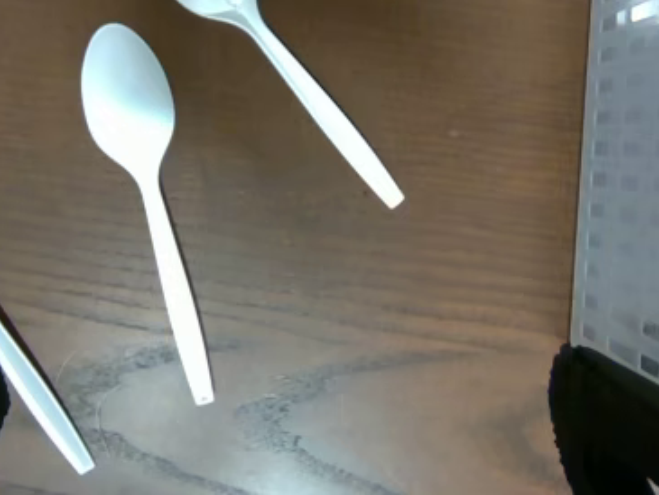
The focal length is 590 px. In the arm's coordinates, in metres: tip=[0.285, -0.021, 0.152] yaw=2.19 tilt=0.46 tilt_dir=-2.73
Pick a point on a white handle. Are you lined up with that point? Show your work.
White handle: pixel (170, 268)
Going straight down, the gripper lands at: (230, 244)
Gap right in the picture ≈ -0.026 m
Gap up in the picture ≈ -0.011 m
Picture right, in the arm's axes = (cos(yaw), sin(yaw)) = (cos(2.19), sin(2.19)) = (-0.580, 0.814)
Picture up, in the arm's axes = (-sin(yaw), cos(yaw)) = (-0.814, -0.580)
Move = gap right × picture right + gap up × picture up = -0.026 × (-0.580, 0.814) + (-0.011) × (-0.814, -0.580) = (0.024, -0.015) m
New position = tip + move = (0.285, -0.021) + (0.024, -0.015) = (0.309, -0.036) m
Length of the move = √(0.024² + (-0.015)²) = 0.028 m
Lined up (within 0.02 m)? 0.028 ≥ 0.02, so no
